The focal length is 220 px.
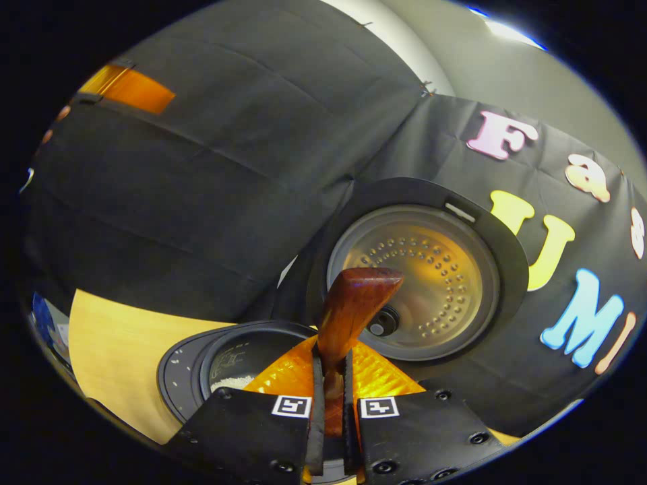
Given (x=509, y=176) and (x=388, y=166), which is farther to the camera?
(x=388, y=166)

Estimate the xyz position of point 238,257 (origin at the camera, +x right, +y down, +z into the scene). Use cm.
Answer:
(-33.8, 6.7, 81.9)

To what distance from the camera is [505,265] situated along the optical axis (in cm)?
13.2

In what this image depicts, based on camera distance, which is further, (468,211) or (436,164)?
(436,164)

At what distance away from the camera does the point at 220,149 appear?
1.962ft

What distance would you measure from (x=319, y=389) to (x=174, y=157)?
74.8 cm

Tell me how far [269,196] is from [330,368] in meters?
0.765

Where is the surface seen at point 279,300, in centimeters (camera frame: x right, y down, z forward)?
(-20.1, 29.7, 93.6)

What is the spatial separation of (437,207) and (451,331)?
136 mm

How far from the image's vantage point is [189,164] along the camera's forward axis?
0.556m

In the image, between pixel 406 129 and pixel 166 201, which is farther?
pixel 406 129

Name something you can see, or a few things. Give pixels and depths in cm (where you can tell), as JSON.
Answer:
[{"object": "black rice cooker", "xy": [191, 367]}, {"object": "light wooden table", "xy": [110, 357]}, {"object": "reddish-brown wooden spoon", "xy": [352, 312], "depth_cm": 9.7}]

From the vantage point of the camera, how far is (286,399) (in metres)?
0.064

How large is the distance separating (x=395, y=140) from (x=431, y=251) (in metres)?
0.943

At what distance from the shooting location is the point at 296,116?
2.266ft

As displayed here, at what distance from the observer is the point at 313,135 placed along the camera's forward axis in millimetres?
769

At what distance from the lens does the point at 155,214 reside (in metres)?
0.552

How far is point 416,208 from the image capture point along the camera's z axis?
0.582ft
